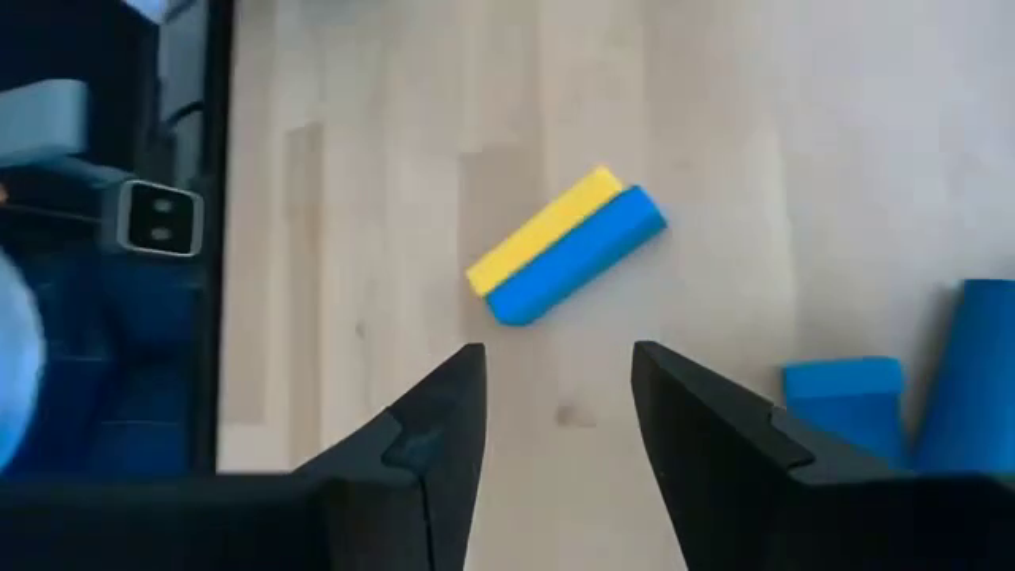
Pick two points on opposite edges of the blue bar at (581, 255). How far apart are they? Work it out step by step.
Actual size ≈ 7.5 cm
Opposite edges: (497, 319), (652, 203)
Size in the image = √((652 − 497)² + (319 − 203)²) = 194 px
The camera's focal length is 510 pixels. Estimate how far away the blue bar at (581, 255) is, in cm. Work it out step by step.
Depth = focal length × actual size / size in the image = 510 × 7.5 / 194 = 19.7 cm
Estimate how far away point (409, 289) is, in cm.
26.3
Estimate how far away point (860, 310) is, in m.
0.17
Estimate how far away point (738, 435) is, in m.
0.07
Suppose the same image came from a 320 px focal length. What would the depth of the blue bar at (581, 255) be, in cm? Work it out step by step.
Depth = focal length × actual size / size in the image = 320 × 7.5 / 194 = 12.4 cm
